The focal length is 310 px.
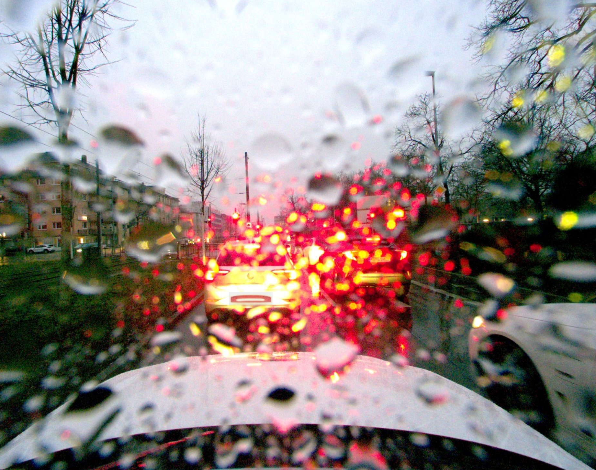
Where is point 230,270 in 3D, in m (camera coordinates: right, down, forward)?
(-1.14, 0.59, 5.21)

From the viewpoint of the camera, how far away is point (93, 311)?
5.99 meters

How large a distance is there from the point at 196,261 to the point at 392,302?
13249 millimetres

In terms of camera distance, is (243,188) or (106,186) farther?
(106,186)

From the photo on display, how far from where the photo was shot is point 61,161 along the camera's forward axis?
4.61m

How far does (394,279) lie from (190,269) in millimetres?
8588

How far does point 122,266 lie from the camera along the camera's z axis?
16.4 metres

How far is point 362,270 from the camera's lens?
754 cm

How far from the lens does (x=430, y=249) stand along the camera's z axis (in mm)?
18568

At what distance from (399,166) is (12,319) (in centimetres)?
1464

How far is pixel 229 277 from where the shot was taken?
5197 millimetres

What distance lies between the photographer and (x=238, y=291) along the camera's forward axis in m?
5.17

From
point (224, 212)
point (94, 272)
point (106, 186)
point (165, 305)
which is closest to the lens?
point (165, 305)

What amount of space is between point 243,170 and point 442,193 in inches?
804

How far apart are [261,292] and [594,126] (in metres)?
7.74

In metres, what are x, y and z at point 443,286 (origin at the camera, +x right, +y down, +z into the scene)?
(4.00, 1.42, 9.20)

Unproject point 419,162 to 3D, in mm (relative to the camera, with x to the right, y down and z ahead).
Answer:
(5410, -3243, 14774)

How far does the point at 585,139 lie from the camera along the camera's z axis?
727cm

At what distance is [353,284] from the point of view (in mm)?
7529

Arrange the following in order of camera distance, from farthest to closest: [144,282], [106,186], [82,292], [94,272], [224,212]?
[106,186] > [224,212] > [94,272] > [144,282] > [82,292]

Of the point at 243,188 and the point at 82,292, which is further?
the point at 243,188

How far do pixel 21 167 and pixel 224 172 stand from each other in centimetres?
6439

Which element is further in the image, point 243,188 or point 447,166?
point 243,188
